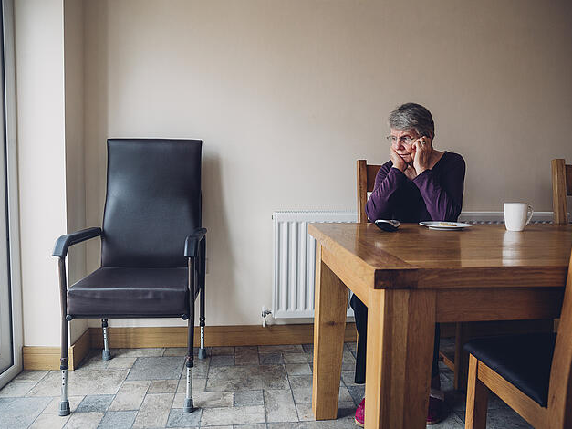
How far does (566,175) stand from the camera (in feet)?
6.53

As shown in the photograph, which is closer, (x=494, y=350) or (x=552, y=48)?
(x=494, y=350)

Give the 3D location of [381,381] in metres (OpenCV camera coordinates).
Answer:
(0.20, 0.35, 0.89)

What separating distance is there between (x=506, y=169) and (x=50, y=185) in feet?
8.16

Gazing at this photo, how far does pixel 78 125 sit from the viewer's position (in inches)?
87.2

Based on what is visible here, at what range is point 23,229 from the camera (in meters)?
2.06

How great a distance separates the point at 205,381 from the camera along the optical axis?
199 cm

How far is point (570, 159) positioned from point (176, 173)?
92.0 inches

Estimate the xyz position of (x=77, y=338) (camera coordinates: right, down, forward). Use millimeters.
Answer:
(-1043, 618, 2173)

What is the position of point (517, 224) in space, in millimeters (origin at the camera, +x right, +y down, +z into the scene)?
(843, 35, 1550)

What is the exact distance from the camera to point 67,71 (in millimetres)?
2061

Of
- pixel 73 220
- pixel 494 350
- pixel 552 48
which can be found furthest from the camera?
pixel 552 48

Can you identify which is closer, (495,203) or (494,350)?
(494,350)

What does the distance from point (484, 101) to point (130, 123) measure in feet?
6.60

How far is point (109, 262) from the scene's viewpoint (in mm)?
2107

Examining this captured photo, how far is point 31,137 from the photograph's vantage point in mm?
2035

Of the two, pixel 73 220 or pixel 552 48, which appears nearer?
pixel 73 220

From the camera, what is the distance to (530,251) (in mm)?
1103

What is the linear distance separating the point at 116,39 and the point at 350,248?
73.6 inches

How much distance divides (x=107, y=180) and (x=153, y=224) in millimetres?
353

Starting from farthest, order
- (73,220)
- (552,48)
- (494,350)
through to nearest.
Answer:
(552,48)
(73,220)
(494,350)

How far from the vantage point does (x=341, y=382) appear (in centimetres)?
199

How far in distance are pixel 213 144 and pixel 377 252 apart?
152cm
